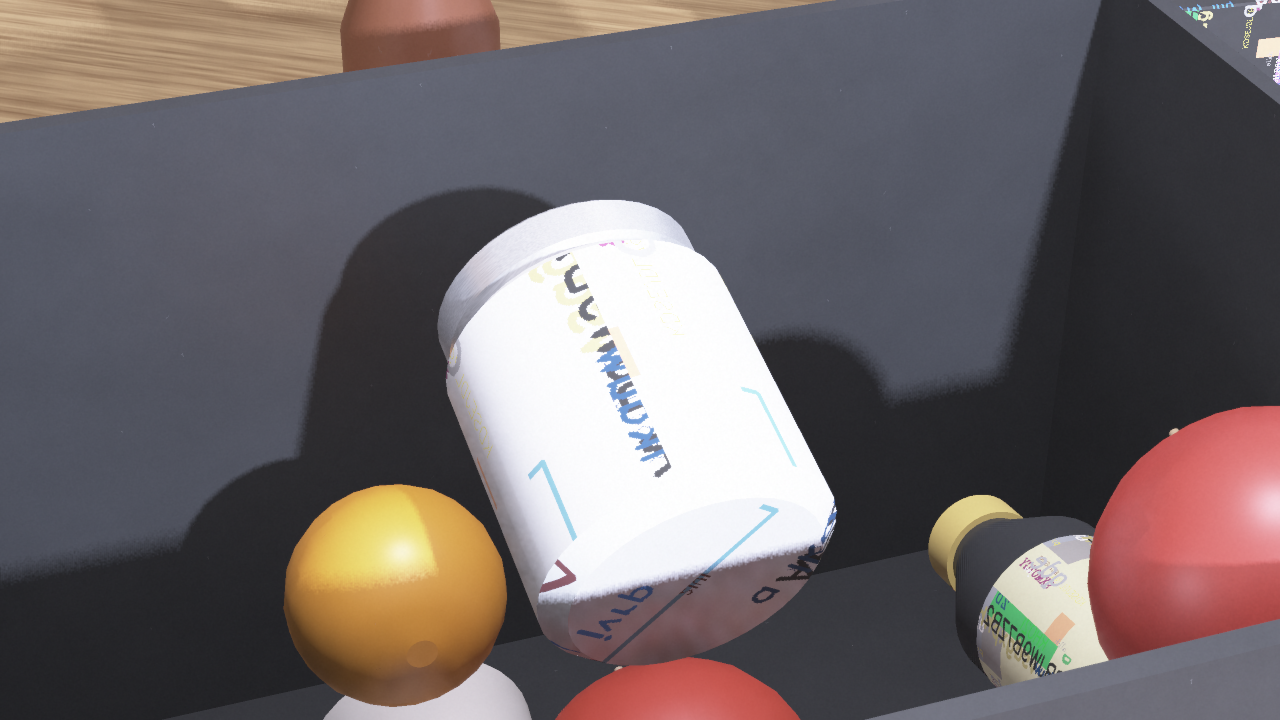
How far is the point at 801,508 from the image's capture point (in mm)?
561

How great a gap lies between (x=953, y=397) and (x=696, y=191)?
137mm

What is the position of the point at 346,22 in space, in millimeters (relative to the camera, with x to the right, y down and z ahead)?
(-109, -126, 853)

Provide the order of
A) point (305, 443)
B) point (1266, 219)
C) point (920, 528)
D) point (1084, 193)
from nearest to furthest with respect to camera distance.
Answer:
point (1266, 219), point (305, 443), point (1084, 193), point (920, 528)

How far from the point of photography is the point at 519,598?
766mm

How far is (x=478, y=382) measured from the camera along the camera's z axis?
1.923 feet

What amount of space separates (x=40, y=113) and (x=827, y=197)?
518mm

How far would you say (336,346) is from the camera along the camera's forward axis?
68.9 centimetres

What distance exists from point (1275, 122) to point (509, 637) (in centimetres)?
30.4

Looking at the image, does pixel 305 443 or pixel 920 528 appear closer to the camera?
pixel 305 443

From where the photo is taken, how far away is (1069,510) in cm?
80.4

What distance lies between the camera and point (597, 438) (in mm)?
554

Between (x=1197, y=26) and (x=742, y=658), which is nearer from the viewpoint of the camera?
(x=1197, y=26)

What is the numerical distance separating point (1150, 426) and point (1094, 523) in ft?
0.201

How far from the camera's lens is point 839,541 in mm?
801

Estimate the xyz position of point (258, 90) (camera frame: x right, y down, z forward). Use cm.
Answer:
(-10.6, -7.5, 63.9)

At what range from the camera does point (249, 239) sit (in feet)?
2.163
